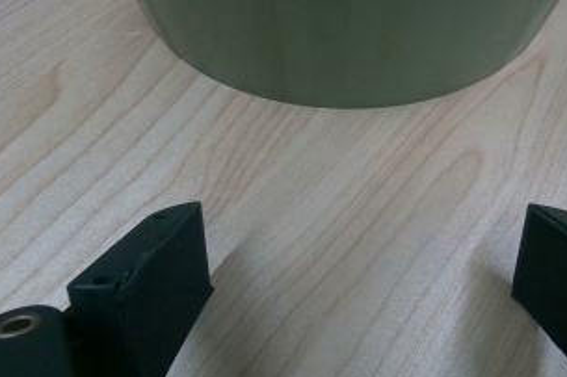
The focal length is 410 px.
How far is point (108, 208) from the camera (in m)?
0.112
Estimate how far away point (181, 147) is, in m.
0.121
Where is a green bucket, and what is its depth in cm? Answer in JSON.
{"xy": [344, 47], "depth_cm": 10.6}
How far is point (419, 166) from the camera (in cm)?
11.8
